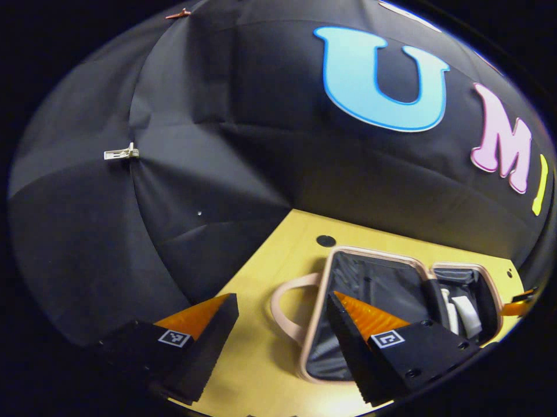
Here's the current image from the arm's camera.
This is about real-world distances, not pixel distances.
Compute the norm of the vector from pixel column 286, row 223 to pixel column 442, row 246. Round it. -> Around 58 cm.
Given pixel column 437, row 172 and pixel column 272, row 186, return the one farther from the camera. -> Pixel column 272, row 186.
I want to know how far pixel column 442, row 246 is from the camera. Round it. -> Around 47 cm.
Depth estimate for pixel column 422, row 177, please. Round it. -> Around 36 cm.
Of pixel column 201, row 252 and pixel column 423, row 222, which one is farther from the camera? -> Pixel column 201, row 252.
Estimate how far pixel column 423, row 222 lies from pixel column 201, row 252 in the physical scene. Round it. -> Around 71 cm.
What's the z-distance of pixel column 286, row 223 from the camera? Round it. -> Around 57 cm.
